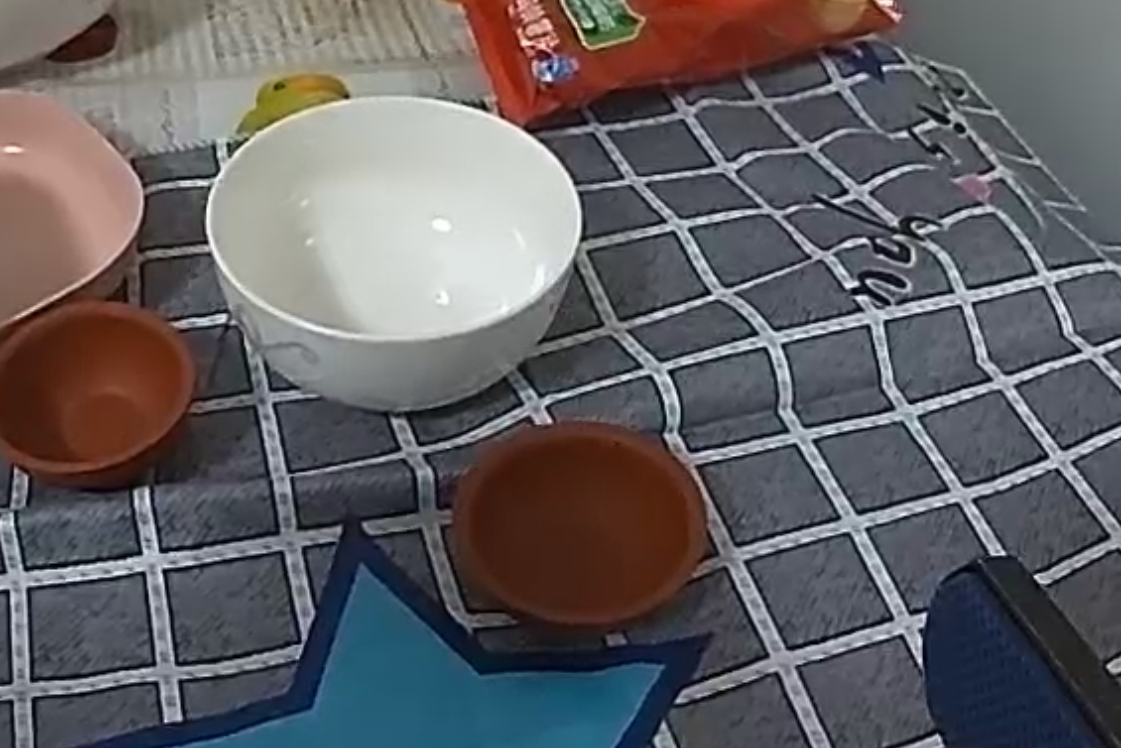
Input: Where in the image can you see a pink plate?
Output: 28,201
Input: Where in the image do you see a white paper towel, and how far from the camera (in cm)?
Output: I can't see the white paper towel here.
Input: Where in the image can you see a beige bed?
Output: I don't see a beige bed.
Input: At which pixel can you see the table, and how far away, in cm?
Output: 1080,370, 40.4 centimetres
Input: Point to a white bowl.
Output: 395,274
